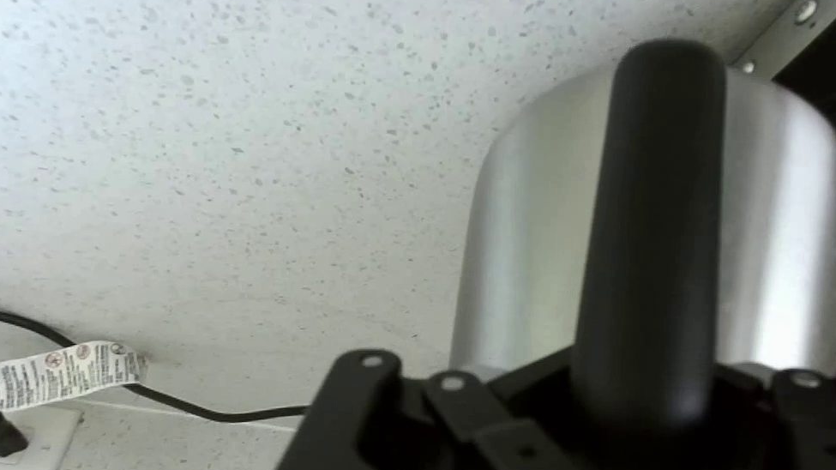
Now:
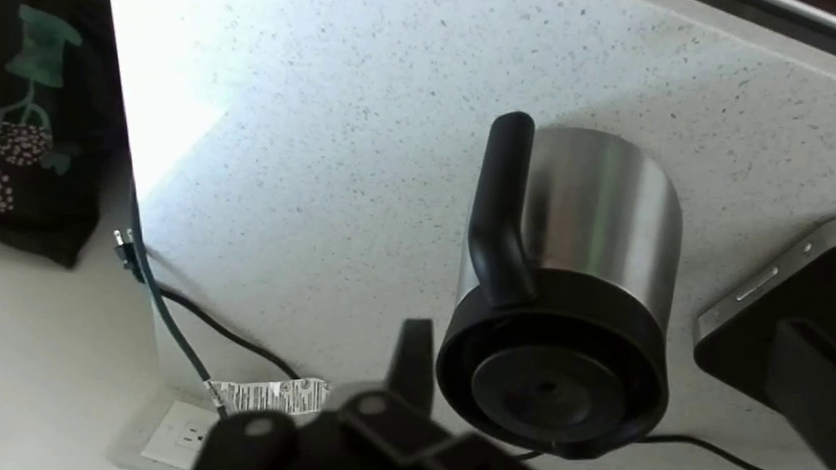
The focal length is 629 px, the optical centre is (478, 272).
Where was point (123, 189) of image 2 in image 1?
out of view
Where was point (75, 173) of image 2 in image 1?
out of view
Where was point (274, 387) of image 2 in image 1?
[36, 362]
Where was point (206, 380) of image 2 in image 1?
out of view
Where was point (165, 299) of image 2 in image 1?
out of view
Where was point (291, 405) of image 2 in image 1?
[65, 384]
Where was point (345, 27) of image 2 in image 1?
out of view
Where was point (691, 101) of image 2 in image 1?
out of view
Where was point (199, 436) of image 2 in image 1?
out of view
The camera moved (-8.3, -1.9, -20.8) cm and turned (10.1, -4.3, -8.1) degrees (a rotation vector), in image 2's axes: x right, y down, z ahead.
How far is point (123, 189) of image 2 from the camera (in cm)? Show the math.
Same point in image 1: out of view, so can't triangulate
Depth by eye ≈ 94.3 cm
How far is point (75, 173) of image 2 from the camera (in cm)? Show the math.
Same point in image 1: out of view, so can't triangulate
Depth by eye ≈ 86.0 cm
